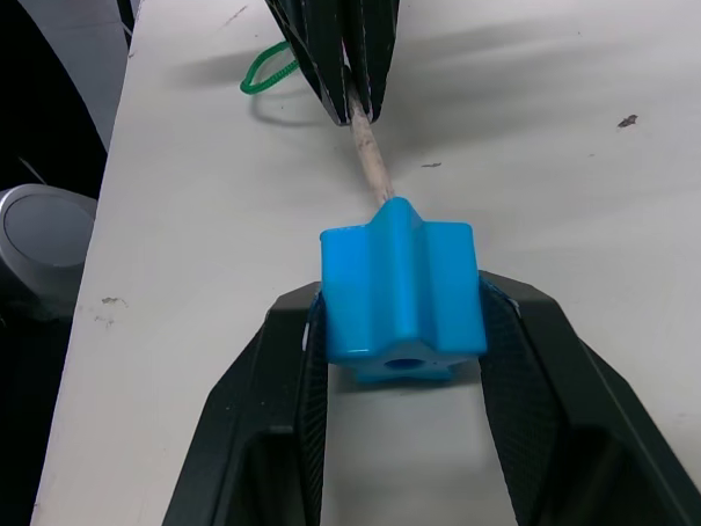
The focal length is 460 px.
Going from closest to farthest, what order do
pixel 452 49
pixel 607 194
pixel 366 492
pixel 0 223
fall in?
pixel 366 492, pixel 607 194, pixel 452 49, pixel 0 223

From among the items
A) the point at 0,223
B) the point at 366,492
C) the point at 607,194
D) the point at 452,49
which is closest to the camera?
the point at 366,492

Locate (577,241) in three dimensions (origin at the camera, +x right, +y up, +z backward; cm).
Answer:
(5.3, 0.5, -10.4)

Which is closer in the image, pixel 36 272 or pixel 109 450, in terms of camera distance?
pixel 109 450

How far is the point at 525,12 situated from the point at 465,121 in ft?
0.193

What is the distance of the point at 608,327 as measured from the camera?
9.2 centimetres

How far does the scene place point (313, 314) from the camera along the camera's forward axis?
77mm

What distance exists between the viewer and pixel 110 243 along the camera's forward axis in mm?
120

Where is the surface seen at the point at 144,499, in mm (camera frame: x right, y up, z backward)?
(-39, -45, -85)

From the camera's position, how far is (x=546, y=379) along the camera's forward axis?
0.200 ft

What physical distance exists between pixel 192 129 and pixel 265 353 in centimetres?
9.9

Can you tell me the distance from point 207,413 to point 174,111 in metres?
0.116

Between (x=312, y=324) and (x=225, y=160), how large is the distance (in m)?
0.076

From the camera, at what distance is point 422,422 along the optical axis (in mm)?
88

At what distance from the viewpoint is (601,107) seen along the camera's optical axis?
5.01 inches

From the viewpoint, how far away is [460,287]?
0.086 metres

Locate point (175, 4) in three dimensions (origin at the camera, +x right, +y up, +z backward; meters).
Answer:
(-0.071, 0.106, -0.183)

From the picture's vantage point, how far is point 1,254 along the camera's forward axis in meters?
0.244

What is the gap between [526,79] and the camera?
135 mm

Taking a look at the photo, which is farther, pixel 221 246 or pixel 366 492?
pixel 221 246

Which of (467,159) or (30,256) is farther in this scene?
(30,256)

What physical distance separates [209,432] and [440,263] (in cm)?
5.1
